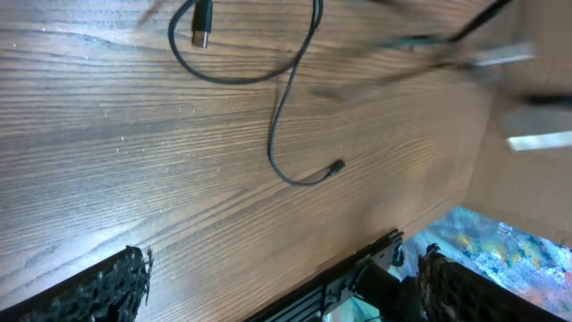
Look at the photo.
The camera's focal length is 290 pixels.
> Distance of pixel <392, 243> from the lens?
~594 mm
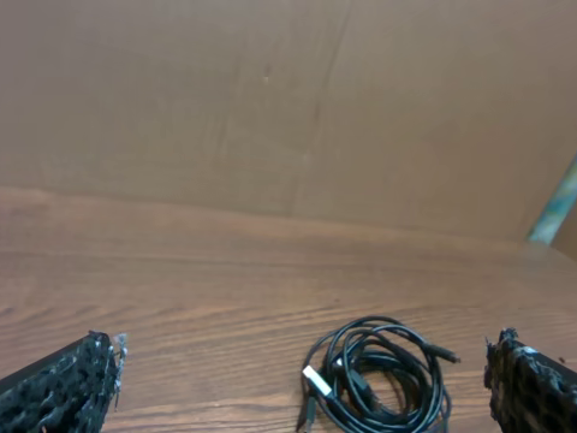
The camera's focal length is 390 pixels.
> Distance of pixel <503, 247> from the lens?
~868 mm
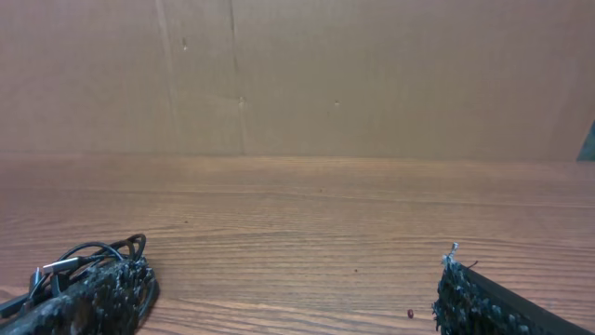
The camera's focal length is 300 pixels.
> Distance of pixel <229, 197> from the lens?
~493 mm
